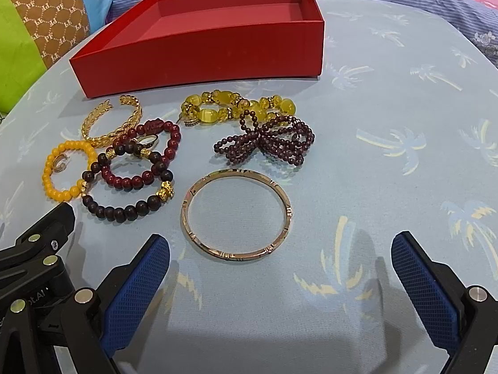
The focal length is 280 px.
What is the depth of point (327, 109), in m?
0.200
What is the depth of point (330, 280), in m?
0.120
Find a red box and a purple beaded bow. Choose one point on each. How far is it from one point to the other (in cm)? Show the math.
Red box: at (257, 27), depth: about 18.9 cm
Purple beaded bow: at (265, 137), depth: about 17.3 cm
Offset in the image plane: about 8.6 cm
Depth offset = 18.9 - 17.3 = 1.6 cm
Distance = sqrt(offset in the image plane^2 + depth offset^2) = sqrt(8.6^2 + 1.6^2) = 8.7 cm
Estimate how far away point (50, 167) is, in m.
0.171
